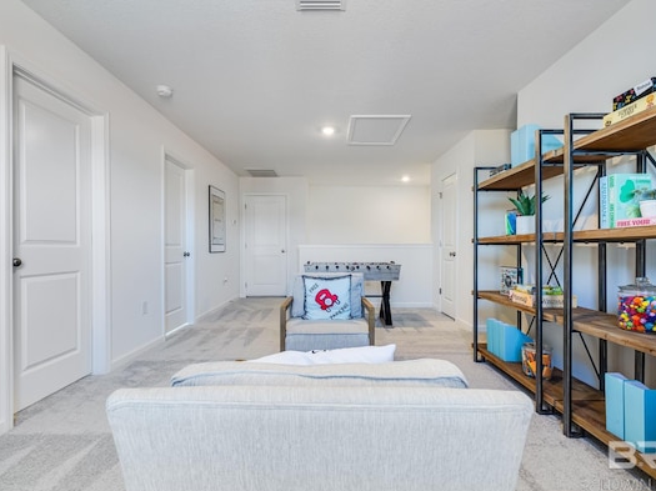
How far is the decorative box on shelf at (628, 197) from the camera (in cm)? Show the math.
Edges: (614, 173), (614, 227)
Actual size ≈ 25.0 cm
Apparent size = 227 - 173 = 54 px
Focal length ≈ 350 px
Distance = focal length · actual size / apparent size = 350 · 25.0 / 54 = 162.0 cm
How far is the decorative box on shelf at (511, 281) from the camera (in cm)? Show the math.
Edges: (507, 266), (507, 294)
Actual size ≈ 22.7 cm
Apparent size = 294 - 266 = 28 px
Distance = focal length · actual size / apparent size = 350 · 22.7 / 28 = 283.8 cm
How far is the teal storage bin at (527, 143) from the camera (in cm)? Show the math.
Edges: (511, 163), (562, 141)
Actual size ≈ 38.6 cm
Apparent size = √((562 - 511)² + (163 - 141)²) = 56 px
Distance = focal length · actual size / apparent size = 350 · 38.6 / 56 = 241.2 cm
